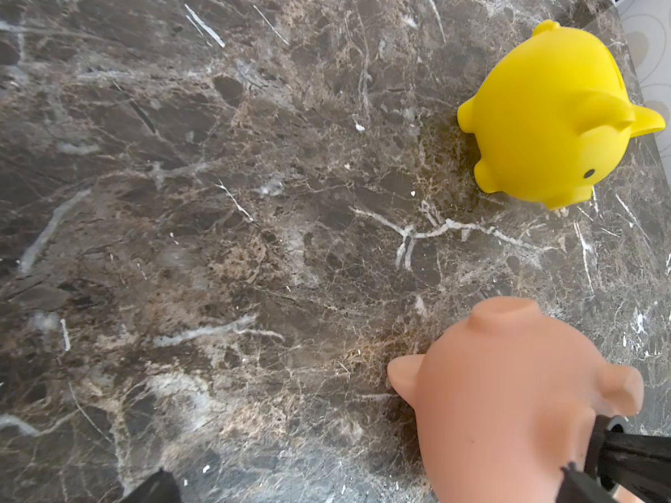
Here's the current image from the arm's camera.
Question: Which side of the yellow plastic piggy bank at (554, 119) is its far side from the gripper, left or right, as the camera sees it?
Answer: right

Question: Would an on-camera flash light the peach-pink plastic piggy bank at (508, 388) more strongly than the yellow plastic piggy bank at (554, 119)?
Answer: yes

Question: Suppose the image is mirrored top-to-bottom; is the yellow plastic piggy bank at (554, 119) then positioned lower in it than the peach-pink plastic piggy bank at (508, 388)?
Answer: yes

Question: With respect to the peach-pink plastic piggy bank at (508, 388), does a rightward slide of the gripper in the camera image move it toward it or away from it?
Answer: toward it

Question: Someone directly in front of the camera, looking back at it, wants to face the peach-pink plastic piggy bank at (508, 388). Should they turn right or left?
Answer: left

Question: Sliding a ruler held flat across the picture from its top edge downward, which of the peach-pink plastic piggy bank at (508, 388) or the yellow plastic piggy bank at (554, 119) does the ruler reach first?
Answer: the yellow plastic piggy bank

